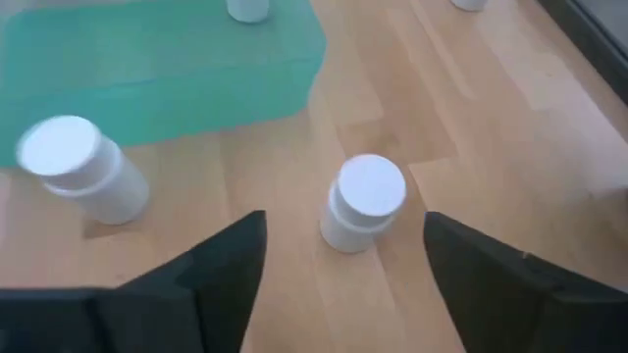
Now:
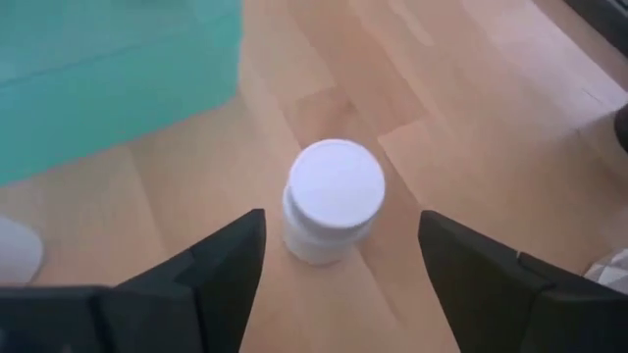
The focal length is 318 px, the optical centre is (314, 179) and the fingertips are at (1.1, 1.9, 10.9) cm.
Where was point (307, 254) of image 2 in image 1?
[336, 241]
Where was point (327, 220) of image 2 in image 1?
[359, 208]
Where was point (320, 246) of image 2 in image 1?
[349, 230]
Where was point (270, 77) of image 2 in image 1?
[332, 102]
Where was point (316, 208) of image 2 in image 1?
[354, 197]
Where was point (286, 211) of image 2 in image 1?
[330, 200]
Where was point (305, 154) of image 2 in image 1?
[353, 161]
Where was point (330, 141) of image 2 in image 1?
[371, 156]
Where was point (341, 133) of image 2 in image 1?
[381, 155]
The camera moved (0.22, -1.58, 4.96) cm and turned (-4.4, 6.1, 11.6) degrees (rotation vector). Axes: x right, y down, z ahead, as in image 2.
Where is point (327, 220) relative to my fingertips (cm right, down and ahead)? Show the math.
Same point in image 1: (359, 208)
Lens distortion: small
Without the rotation = (359, 208) rotated by (4.4, -6.1, -11.6) degrees = (327, 177)
Parallax in y = 177 − 220 = -43 px
Pixels from centre = 177 − 179 = -2 px
Depth = (focal length × move down − pixels from centre × move ahead) ÷ parallax = (318 × (-1.58) − (-2) × 4.96) ÷ (-43) = (-502.44 − (-9.92)) ÷ (-43) = -492.52 ÷ (-43) = 11.5 cm
Right of the camera = (x − centre x) × depth ÷ focal length = (327 − 314) × 11.5 ÷ 318 = 0.5 cm
Down from the camera = (y − centre y) × depth ÷ focal length = (220 − 179) × 11.5 ÷ 318 = 1.5 cm
From the fingertips = (right, down, depth) − fingertips = (0.5, 1.5, 11.5) − (1.1, 1.9, 10.9) = (-0.6, -0.4, 0.6) cm
Would closing now pinch that exact spot? maybe
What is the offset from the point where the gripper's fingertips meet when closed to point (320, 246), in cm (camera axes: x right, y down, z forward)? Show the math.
Same point in image 1: (349, 230)
Lens distortion: small
Without the rotation = (349, 230) rotated by (4.4, -6.1, -11.6) degrees = (322, 201)
Parallax in y = 201 − 246 = -45 px
Pixels from centre = 201 − 179 = 22 px
Depth = (focal length × move down − pixels from centre × move ahead) ÷ parallax = (318 × (-1.58) − 22 × 4.96) ÷ (-45) = (-502.44 − 109.12) ÷ (-45) = -611.56 ÷ (-45) = 13.6 cm
Right of the camera = (x − centre x) × depth ÷ focal length = (320 − 314) × 13.6 ÷ 318 = 0.3 cm
Down from the camera = (y − centre y) × depth ÷ focal length = (246 − 179) × 13.6 ÷ 318 = 2.9 cm
From the fingertips = (right, down, depth) − fingertips = (0.3, 2.9, 13.6) − (1.1, 1.9, 10.9) = (-0.8, 1.0, 2.7) cm
Would closing now pinch that exact spot? no
